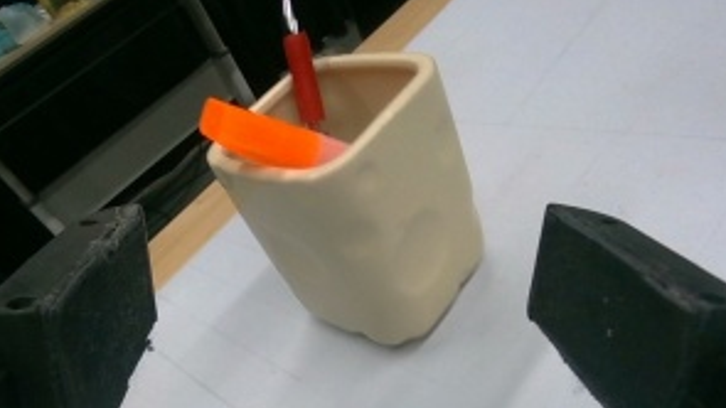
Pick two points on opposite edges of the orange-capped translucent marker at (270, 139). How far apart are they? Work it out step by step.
Actual size ≈ 1.6 cm
Edges: (263, 162), (277, 120)
Apparent size = √((277 - 263)² + (162 - 120)²) = 44 px
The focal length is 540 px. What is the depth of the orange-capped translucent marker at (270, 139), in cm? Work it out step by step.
Depth = focal length × actual size / apparent size = 540 × 1.6 / 44 = 19.6 cm
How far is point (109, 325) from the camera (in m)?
0.089
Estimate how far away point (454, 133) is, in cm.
21.7
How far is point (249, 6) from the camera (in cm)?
209.3
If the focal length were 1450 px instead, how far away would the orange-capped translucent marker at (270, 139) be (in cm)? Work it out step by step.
Depth = focal length × actual size / apparent size = 1450 × 1.6 / 44 = 52.7 cm
